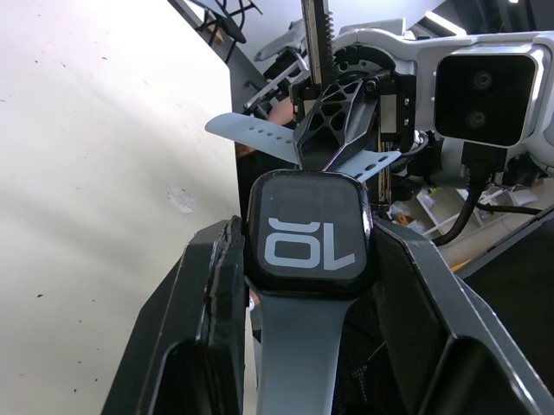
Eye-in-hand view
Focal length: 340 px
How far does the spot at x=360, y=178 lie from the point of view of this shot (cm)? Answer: Approx. 12.6 centimetres
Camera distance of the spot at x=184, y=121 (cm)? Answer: Approx. 35.3 centimetres
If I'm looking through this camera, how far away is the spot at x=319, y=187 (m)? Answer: Approx. 0.101 metres
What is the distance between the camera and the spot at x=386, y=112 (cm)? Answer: Approx. 17.5 centimetres
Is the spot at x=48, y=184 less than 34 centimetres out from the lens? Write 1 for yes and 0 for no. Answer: 1
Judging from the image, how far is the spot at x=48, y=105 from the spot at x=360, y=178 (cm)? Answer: Approx. 20.1 centimetres
